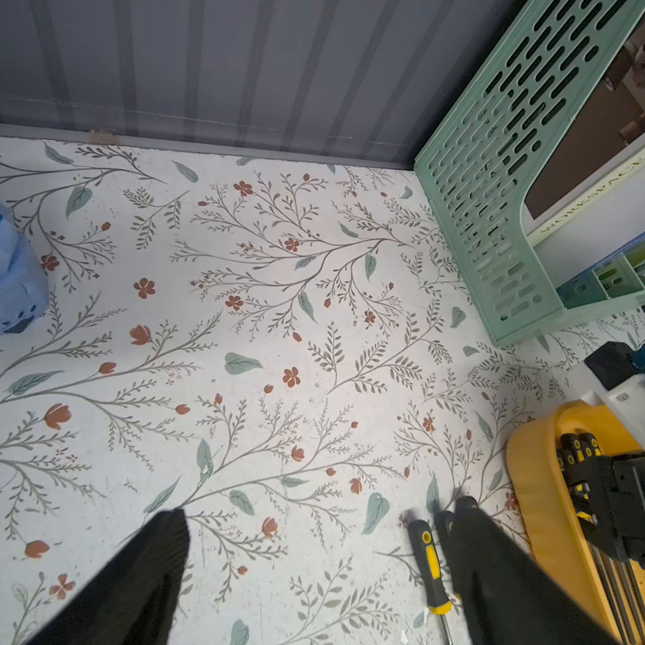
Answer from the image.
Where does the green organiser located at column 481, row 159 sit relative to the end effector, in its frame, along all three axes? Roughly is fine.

right by 7 inches; up by 2 inches; forward by 14 inches

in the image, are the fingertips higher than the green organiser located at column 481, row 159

no

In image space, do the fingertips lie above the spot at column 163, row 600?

yes

